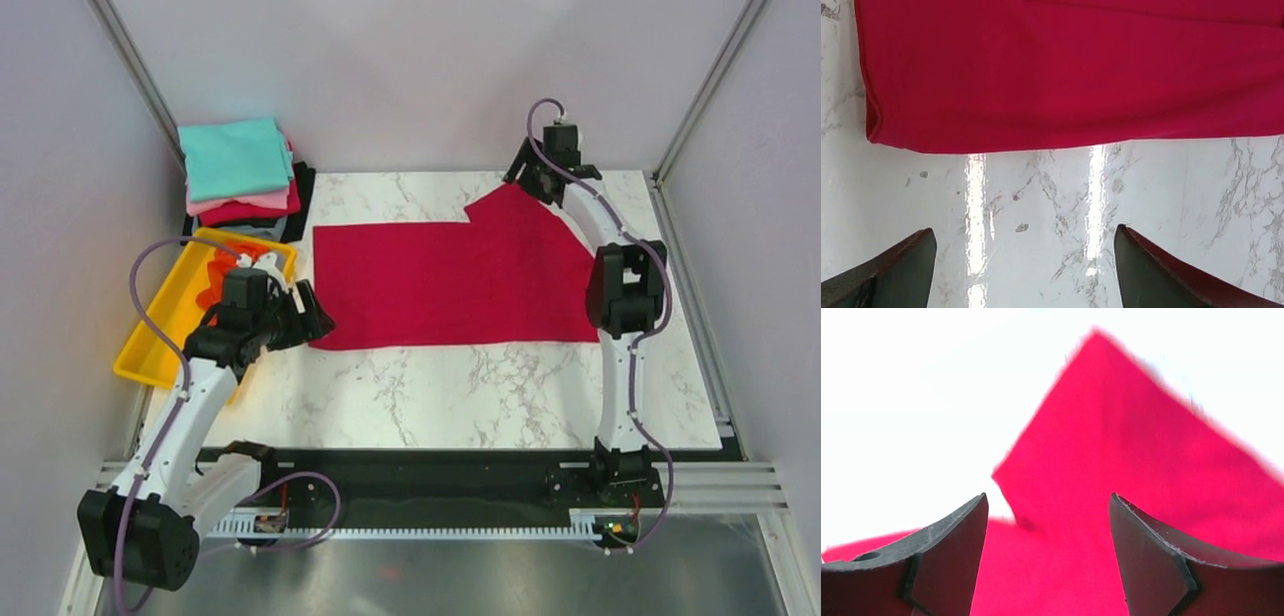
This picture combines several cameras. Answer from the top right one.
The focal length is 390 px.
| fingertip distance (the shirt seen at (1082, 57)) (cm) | 19.2 |
